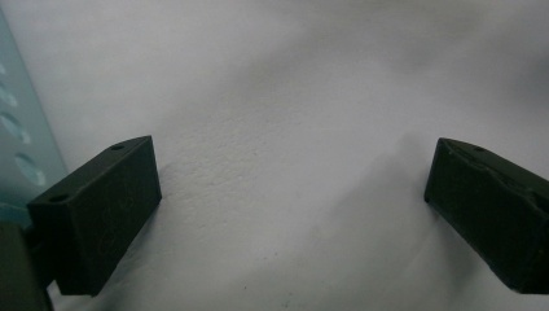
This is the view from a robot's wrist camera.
Prompt: what is distance of the spot at pixel x=525, y=52 to the camera
Response: Close to 129mm.

Prompt: what is distance of the spot at pixel x=354, y=40 to the camera
Response: Close to 128mm.

Prompt: what is distance of the spot at pixel x=57, y=86 to the camera
Response: Close to 114mm.

Prompt: what is distance of the spot at pixel x=282, y=30 to the camera
Response: Close to 129mm.

Prompt: what is distance of the spot at pixel x=121, y=91 to the camera
Response: Close to 113mm.

